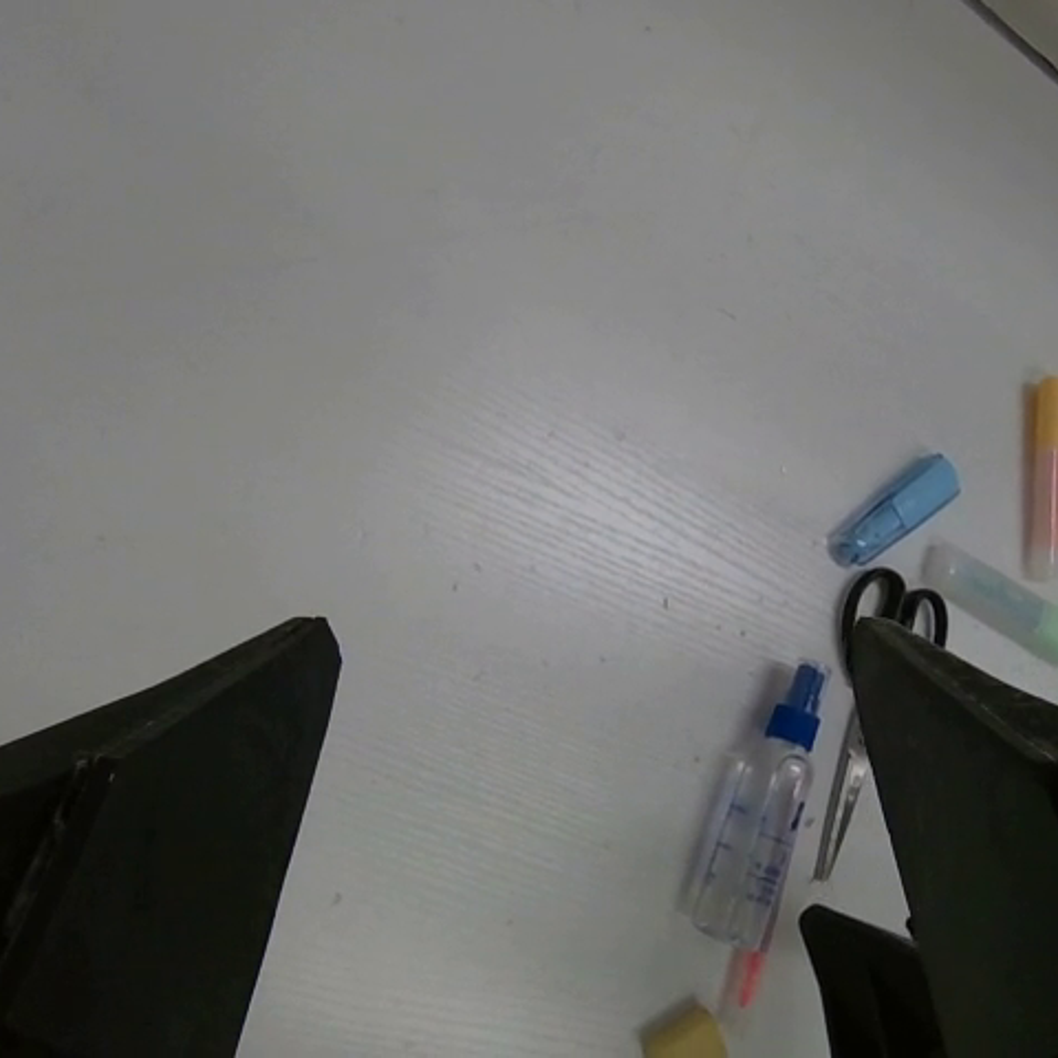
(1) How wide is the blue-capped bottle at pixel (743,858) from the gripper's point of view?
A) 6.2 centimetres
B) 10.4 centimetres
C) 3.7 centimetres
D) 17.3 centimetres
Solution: C
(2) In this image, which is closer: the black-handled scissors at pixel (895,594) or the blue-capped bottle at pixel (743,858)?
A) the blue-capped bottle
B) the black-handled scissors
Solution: A
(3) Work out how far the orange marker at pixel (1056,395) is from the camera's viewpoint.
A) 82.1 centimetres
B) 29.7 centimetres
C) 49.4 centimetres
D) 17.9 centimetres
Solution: C
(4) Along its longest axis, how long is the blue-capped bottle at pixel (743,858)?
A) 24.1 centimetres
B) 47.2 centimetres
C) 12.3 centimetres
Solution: C
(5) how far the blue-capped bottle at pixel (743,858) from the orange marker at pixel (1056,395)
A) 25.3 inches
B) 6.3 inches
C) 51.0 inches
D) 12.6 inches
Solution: D
